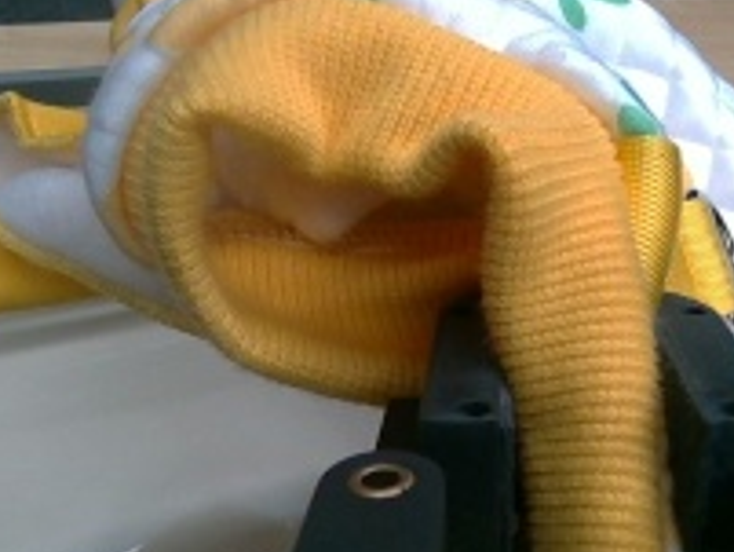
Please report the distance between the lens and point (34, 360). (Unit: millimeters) 275 mm or so.
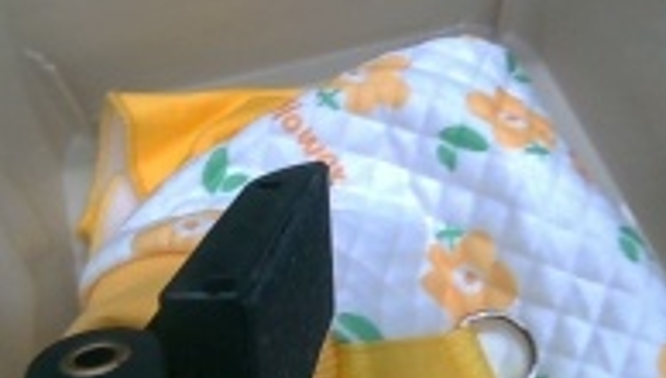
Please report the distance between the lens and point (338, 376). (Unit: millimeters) 163 mm or so.
